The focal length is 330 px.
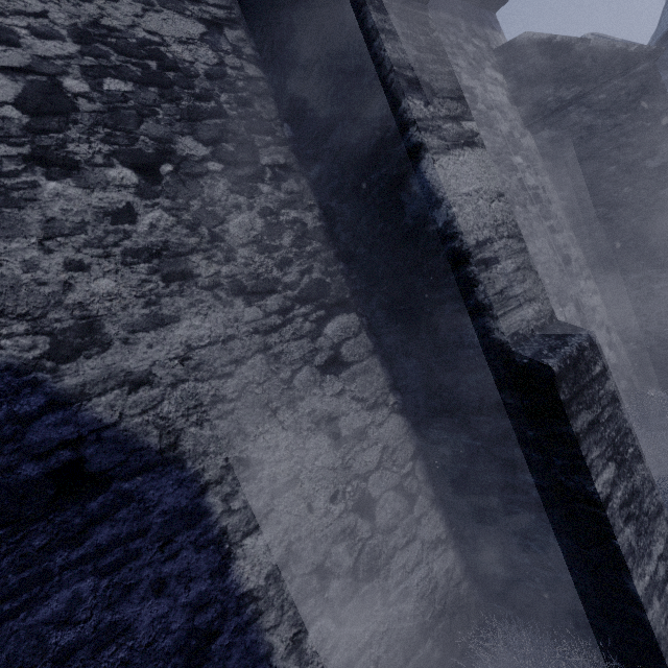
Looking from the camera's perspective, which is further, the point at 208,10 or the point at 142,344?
the point at 208,10

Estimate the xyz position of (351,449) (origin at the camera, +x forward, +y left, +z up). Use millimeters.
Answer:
(2469, -127, -852)

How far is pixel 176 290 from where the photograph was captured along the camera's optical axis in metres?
2.12

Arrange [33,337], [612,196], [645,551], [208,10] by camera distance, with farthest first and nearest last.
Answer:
[612,196], [208,10], [645,551], [33,337]

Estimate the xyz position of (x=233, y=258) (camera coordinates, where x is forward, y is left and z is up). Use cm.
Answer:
(235, 71, 53)

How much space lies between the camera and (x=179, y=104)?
7.92ft

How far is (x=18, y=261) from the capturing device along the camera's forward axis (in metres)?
1.76

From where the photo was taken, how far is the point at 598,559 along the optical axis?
1.88 meters

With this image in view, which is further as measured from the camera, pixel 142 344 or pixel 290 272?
pixel 290 272

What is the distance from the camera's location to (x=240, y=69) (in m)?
2.75

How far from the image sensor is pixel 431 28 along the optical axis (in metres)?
2.26

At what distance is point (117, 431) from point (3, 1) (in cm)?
266

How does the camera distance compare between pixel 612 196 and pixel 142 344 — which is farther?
pixel 612 196

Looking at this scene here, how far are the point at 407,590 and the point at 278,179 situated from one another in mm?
3280

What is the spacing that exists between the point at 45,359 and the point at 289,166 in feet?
7.10

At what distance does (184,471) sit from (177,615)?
2.34 feet

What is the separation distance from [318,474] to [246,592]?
0.76m

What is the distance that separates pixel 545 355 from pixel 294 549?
1.91m

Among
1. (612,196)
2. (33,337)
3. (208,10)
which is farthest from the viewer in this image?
(612,196)

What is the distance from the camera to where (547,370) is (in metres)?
1.77

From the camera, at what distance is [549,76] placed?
495 cm

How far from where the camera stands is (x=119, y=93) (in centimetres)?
222

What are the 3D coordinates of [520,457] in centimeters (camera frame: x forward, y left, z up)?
(207, -115, -77)
